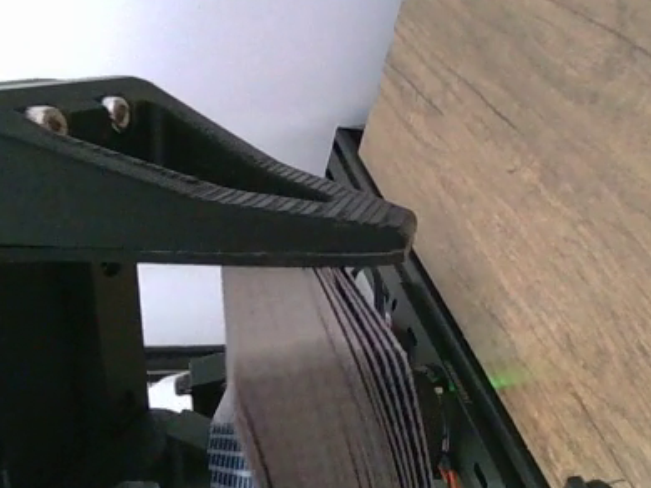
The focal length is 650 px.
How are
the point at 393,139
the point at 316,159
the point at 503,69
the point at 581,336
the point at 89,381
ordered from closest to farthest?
the point at 89,381 < the point at 581,336 < the point at 503,69 < the point at 393,139 < the point at 316,159

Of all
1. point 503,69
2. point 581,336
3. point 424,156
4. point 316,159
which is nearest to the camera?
point 581,336

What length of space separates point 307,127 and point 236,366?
541mm

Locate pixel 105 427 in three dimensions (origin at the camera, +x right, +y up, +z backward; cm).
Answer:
(-5.3, -4.4, -15.5)

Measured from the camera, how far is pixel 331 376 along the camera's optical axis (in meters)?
0.07

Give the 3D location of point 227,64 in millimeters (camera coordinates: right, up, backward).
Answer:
(-79, 147, -546)

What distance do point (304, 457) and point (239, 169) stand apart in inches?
2.84

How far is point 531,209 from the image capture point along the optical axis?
13.04 inches

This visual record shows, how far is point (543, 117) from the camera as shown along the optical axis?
0.33 metres

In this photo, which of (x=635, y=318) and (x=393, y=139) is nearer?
(x=635, y=318)

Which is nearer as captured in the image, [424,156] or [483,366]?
[483,366]

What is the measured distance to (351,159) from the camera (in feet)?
1.88

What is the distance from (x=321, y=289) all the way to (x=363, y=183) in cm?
45.6

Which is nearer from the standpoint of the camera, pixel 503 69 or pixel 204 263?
pixel 204 263

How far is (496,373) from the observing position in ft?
1.16

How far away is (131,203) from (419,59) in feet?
1.28

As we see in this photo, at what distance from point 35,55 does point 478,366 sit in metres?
0.40

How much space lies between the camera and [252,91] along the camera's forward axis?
0.57 m

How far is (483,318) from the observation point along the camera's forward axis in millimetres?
368

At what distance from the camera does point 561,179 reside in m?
0.31

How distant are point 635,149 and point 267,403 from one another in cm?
24.5

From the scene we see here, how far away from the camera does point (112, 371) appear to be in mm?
154

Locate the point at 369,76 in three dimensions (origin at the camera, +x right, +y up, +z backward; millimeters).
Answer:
(40, 148, -584)
